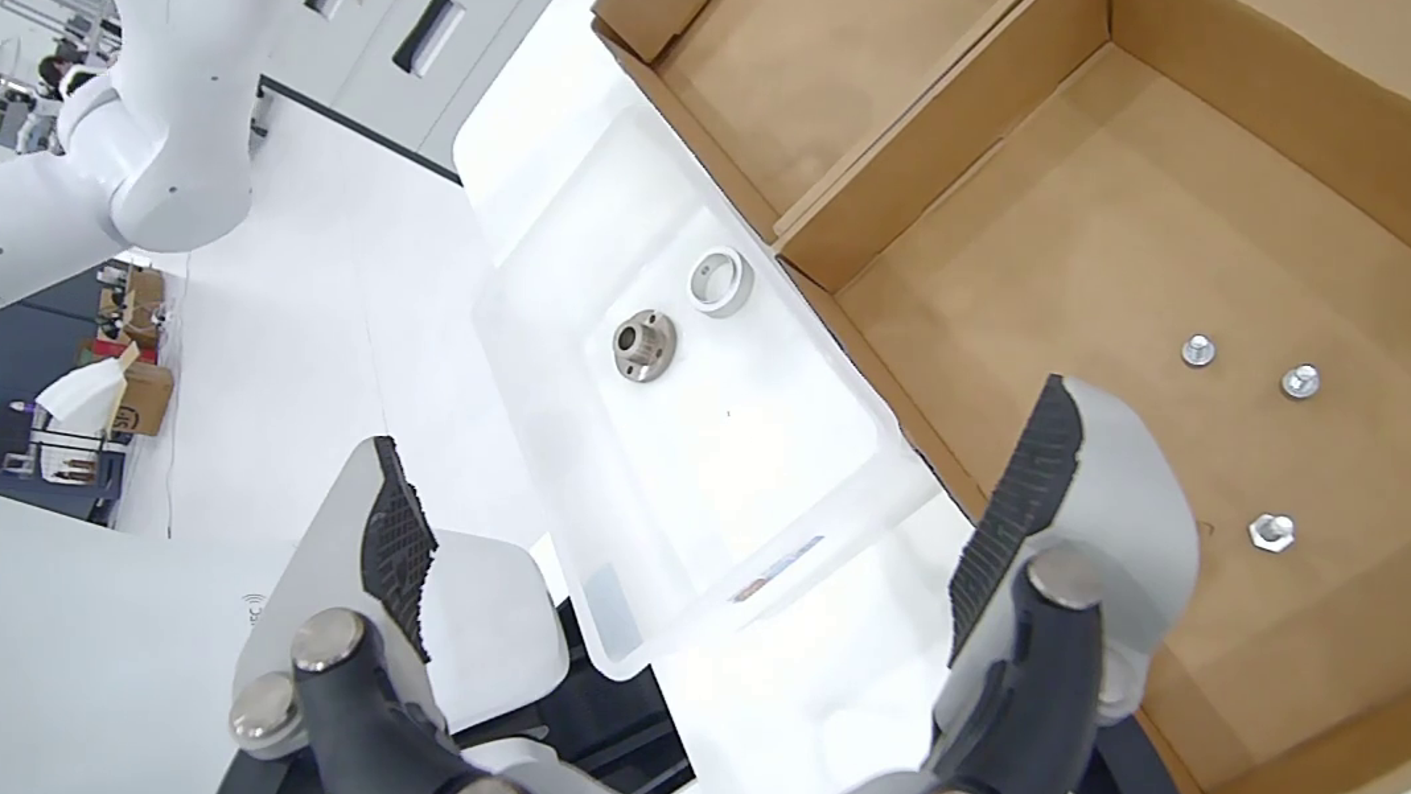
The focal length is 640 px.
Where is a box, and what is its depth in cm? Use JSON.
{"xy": [148, 389], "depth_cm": 360.2}
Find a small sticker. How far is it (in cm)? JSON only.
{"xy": [811, 543], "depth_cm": 32.3}
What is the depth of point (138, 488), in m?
3.880
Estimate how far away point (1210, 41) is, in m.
0.267
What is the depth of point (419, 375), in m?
2.137
